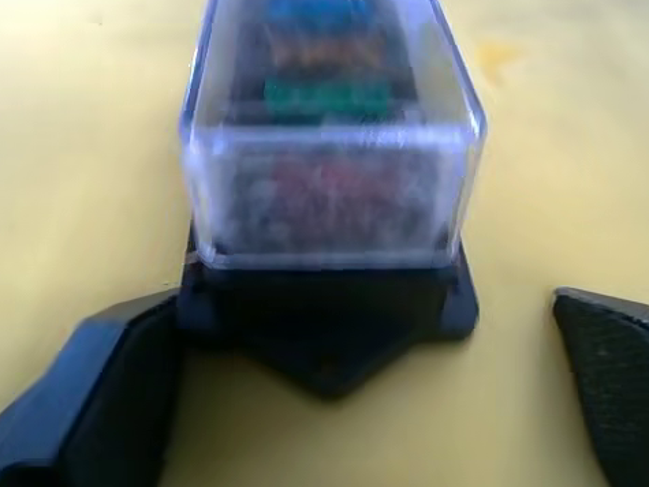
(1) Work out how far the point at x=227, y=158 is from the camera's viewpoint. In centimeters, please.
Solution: Approximately 7.4 cm.
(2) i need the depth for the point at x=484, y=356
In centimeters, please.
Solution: It's about 9.6 cm away.
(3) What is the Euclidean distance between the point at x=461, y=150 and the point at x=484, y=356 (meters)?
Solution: About 0.038 m apart.
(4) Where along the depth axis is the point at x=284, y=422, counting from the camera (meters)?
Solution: The point at x=284, y=422 sits about 0.087 m away.
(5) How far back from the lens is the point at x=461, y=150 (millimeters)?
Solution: The camera is 82 mm from the point at x=461, y=150.
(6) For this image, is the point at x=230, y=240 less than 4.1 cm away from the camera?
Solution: No.
